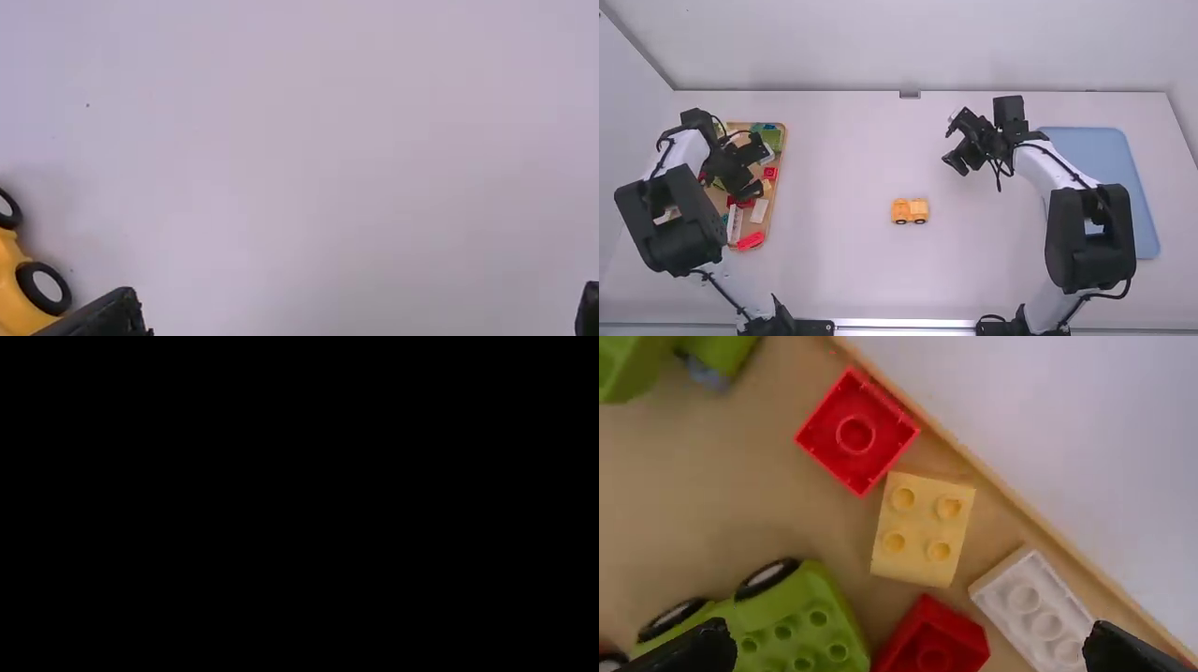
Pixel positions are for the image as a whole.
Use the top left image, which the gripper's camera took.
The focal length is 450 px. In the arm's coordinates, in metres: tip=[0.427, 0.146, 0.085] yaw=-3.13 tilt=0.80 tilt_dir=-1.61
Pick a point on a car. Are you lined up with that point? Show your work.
Car: pixel (19, 292)
Going straight down, the gripper lands at: (348, 308)
Error right in the picture ≈ -0.135 m
Error up in the picture ≈ 0.007 m
Picture right, in the arm's axes = (cos(yaw), sin(yaw)) = (cos(-3.13), sin(-3.13)) = (-1.000, -0.012)
Picture up, in the arm's axes = (-sin(yaw), cos(yaw)) = (0.012, -1.000)
Move = error right × picture right + error up × picture up = -0.135 × (-1.000, -0.012) + 0.007 × (0.012, -1.000) = (0.135, -0.005) m
New position = tip + move = (0.427, 0.146) + (0.135, -0.005) = (0.562, 0.141) m
Distance to move = √(0.135² + (-0.005)²) = 0.135 m
Lined up (within 0.02 m)? 0.135 ≥ 0.02, so no
